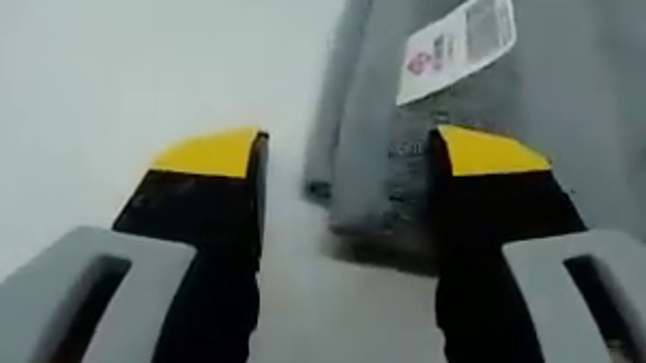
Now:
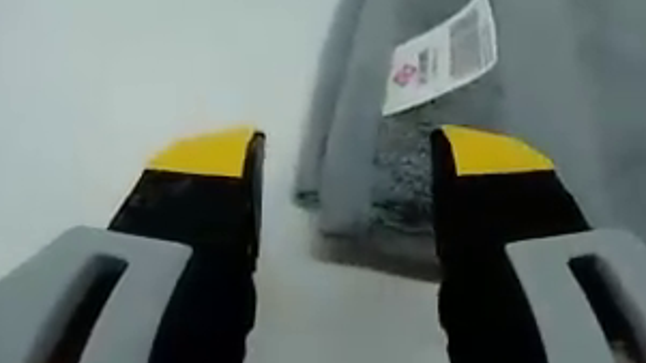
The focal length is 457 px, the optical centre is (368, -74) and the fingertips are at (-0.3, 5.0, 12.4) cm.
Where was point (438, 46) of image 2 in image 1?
[454, 30]
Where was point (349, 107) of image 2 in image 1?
[360, 99]
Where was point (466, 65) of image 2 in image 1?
[484, 48]
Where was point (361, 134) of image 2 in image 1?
[373, 126]
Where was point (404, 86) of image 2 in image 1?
[419, 74]
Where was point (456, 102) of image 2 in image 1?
[473, 88]
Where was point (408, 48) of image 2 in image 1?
[423, 35]
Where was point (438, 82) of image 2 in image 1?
[455, 67]
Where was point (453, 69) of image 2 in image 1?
[471, 53]
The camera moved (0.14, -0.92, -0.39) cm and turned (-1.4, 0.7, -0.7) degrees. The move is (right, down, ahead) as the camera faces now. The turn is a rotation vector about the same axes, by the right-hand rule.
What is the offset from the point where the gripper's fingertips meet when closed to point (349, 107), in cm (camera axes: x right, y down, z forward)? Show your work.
Match in image 1: (360, 99)
Lens distortion: too large to triangulate
Estimated depth ≈ 15.2 cm
Right of the camera ≈ -0.7 cm
Down from the camera ≈ 6.4 cm
From the fingertips = (right, down, depth) - fingertips = (-0.7, 6.4, 15.2) - (-0.3, 5.0, 12.4) = (-0.4, 1.4, 2.8) cm
Between the fingers? no
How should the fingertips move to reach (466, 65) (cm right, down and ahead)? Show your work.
Match in image 1: (484, 48)
Lens distortion: small
Corrected for the turn = (484, 48) rotated by (1.4, -0.7, 0.7) degrees = (476, 37)
Parallax in y = 37 - 65 = -28 px
Pixels from centre = 37 - (-74) = 111 px
Depth = (focal length * move down - pixels from centre * move ahead) / parallax = (457 * (-0.92) - 111 * (-0.39)) / (-28) = (-420.44 - (-43.29)) / (-28) = -377.15 / (-28) = 13.5 cm
Right of the camera ≈ 3.0 cm
Down from the camera ≈ 4.3 cm
From the fingertips = (right, down, depth) - fingertips = (3.0, 4.3, 13.5) - (-0.3, 5.0, 12.4) = (3.3, -0.7, 1.1) cm
Between the fingers? maybe
